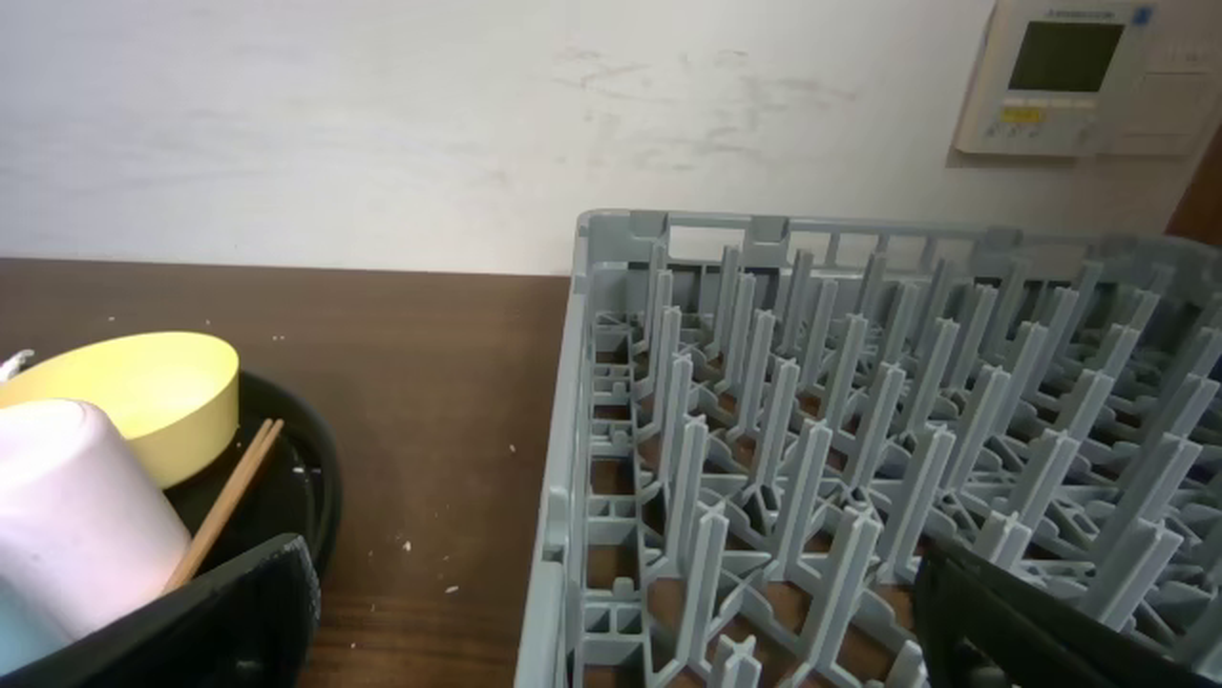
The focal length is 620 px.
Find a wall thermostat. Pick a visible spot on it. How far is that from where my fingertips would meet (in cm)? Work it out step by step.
Where the fingertips would meet: pixel (604, 569), depth ~ 9.5 cm
Wall thermostat: pixel (1070, 71), depth ~ 51.5 cm
Ahead = object depth - fingertip depth = 51.5 - 9.5 = 42.0 cm
Right of the fingertips ~ 39.1 cm
Down from the fingertips ~ -26.2 cm
Total distance = sqrt(ahead**2 + right**2 + down**2) = sqrt(42.0**2 + 39.1**2 + (-26.2)**2) = 63.1 cm
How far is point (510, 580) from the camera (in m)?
0.300
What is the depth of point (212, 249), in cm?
62.2
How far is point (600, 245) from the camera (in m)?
0.481
